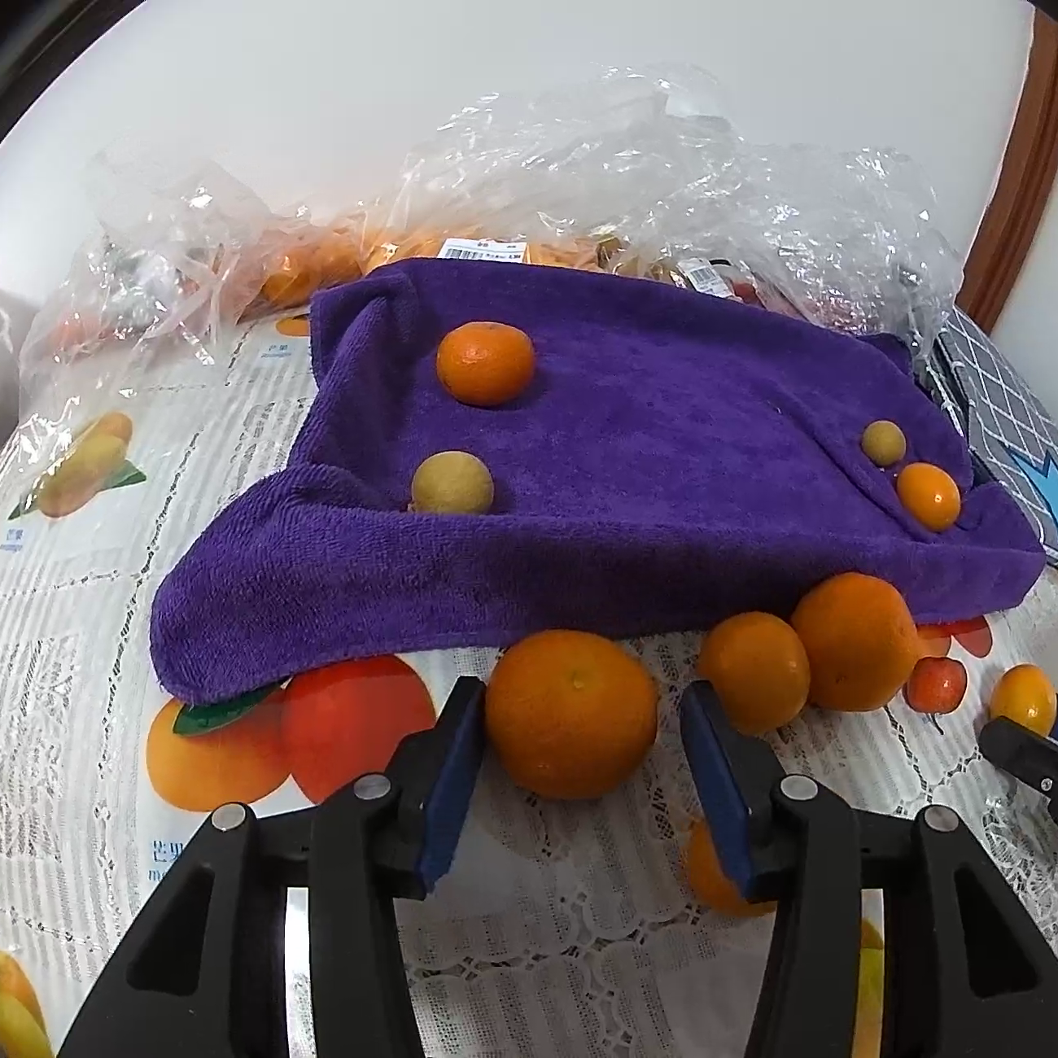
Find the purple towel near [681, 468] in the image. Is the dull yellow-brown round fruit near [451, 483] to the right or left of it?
left

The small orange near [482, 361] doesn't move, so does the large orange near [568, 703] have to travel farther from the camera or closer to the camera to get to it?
farther

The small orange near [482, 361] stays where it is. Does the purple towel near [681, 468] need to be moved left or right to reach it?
left

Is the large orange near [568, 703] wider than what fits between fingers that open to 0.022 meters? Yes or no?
yes

